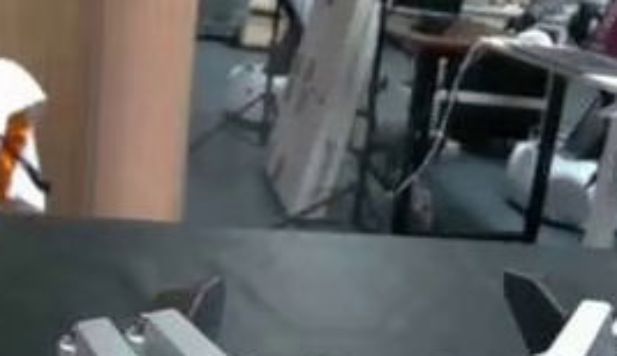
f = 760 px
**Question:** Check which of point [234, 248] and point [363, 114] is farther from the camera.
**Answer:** point [363, 114]

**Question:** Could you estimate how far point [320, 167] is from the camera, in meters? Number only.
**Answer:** 3.10

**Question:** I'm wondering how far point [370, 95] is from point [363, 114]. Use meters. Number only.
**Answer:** 0.09

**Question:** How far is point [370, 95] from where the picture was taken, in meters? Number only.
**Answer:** 2.94

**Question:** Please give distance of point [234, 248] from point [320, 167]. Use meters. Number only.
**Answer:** 2.45

